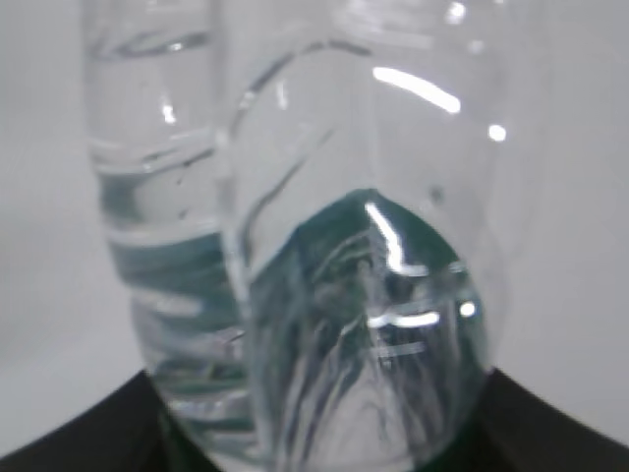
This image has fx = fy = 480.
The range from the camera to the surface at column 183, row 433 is 78 millimetres.
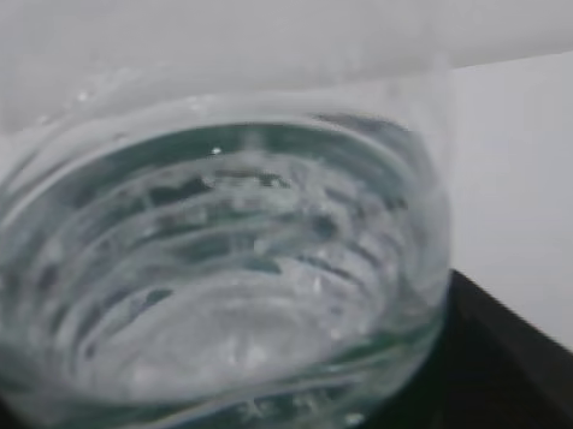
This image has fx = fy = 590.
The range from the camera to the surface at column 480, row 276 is 184 millimetres.
